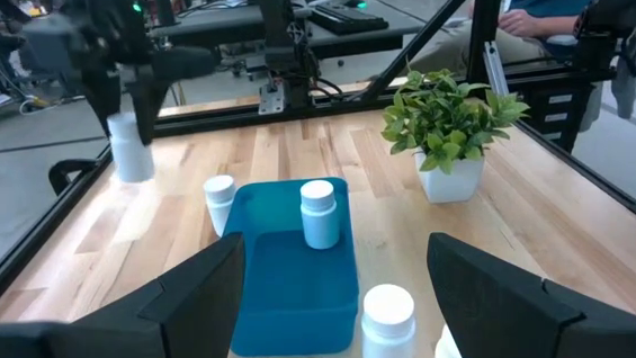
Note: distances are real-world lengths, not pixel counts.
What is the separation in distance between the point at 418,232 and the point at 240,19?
0.849 meters

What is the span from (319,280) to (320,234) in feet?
0.160

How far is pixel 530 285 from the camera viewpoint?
0.240ft

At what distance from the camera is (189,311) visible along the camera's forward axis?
6.6cm

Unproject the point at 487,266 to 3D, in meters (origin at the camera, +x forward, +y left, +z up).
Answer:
(0.083, -0.038, -0.020)

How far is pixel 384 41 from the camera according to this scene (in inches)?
40.95

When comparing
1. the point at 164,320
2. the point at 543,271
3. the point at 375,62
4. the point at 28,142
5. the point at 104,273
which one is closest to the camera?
the point at 164,320

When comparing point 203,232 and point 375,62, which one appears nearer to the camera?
point 203,232

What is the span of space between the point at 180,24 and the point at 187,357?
1134 mm

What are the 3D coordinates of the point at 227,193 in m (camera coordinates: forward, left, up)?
(0.385, 0.096, -0.015)

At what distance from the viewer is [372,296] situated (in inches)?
10.16

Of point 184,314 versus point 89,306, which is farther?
point 89,306

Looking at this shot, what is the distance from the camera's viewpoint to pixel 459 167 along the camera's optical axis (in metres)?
0.399

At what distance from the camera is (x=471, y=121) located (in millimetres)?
385

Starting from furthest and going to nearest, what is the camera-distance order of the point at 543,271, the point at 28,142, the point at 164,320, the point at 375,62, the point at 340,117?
the point at 28,142
the point at 375,62
the point at 340,117
the point at 543,271
the point at 164,320

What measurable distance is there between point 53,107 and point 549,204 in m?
3.859

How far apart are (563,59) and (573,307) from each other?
907 millimetres

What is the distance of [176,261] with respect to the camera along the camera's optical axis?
1.216ft

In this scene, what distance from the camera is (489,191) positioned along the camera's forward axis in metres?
0.420

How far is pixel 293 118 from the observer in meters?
0.618

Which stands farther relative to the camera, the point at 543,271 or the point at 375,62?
the point at 375,62

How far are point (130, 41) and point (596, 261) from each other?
0.463 meters

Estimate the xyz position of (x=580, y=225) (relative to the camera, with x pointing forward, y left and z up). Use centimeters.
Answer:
(36.7, -26.0, -4.6)
